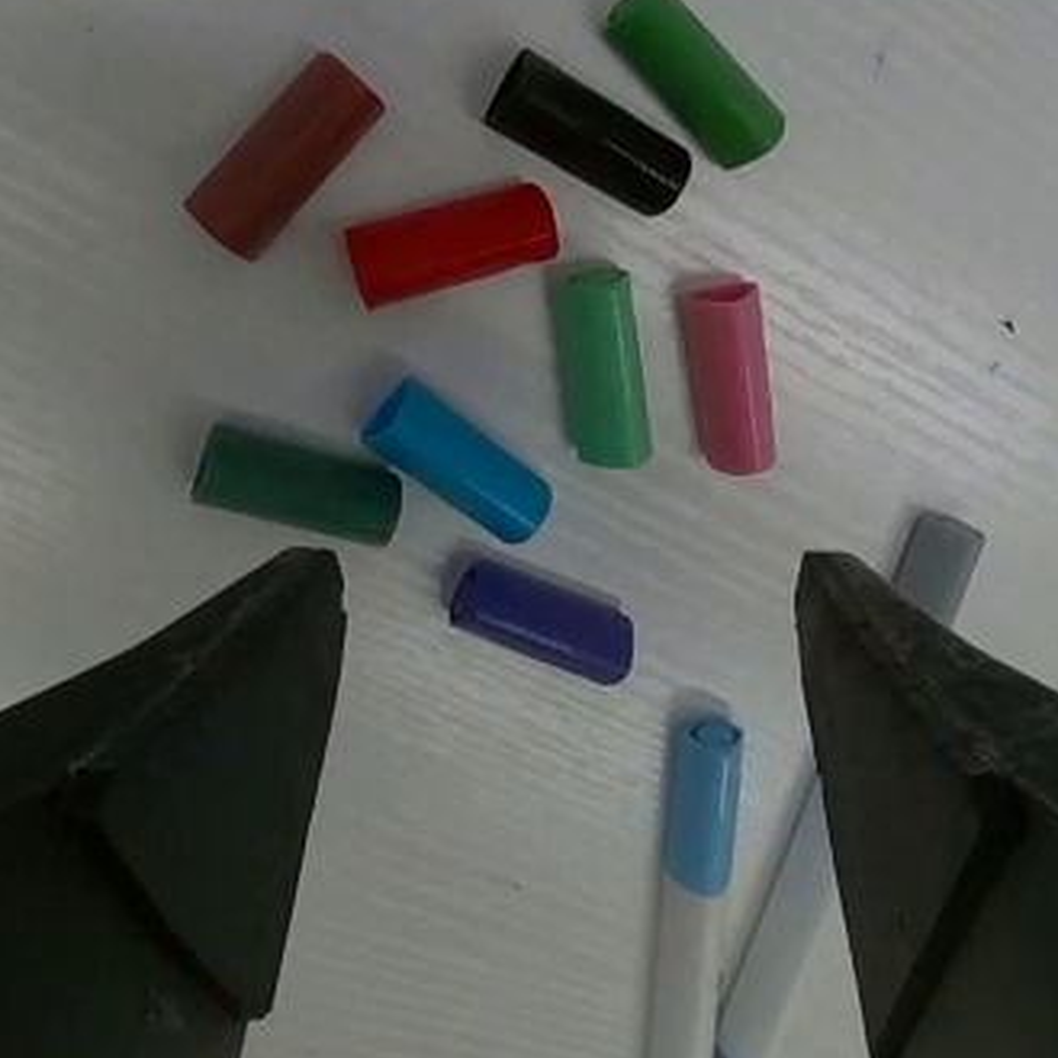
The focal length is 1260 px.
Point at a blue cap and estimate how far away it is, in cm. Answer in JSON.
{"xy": [705, 786], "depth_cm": 22.6}
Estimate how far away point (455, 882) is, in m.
0.23
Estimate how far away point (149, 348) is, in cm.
18.4
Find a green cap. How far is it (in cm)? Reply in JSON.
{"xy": [590, 303], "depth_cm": 19.1}
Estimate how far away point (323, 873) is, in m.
0.22
